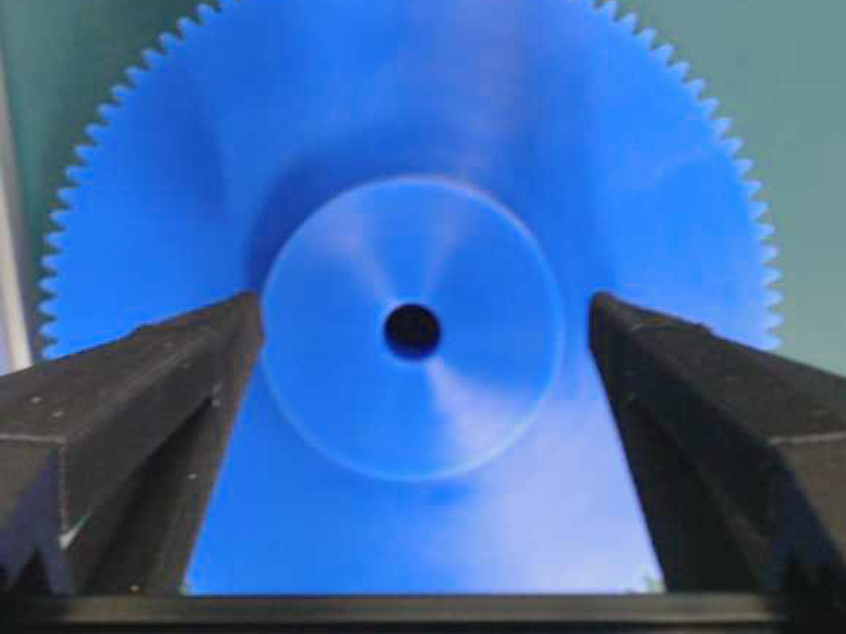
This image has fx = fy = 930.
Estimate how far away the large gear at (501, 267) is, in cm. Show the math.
True size ≈ 15.5 cm
Opposite edges: (50, 269), (769, 266)
Size in the image = √((769 - 50)² + (269 - 266)²) = 719 px
Depth = focal length · true size / size in the image = 930 · 15.5 / 719 = 20.0 cm
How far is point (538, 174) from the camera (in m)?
0.20
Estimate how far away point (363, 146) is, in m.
0.20
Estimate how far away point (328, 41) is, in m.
0.20
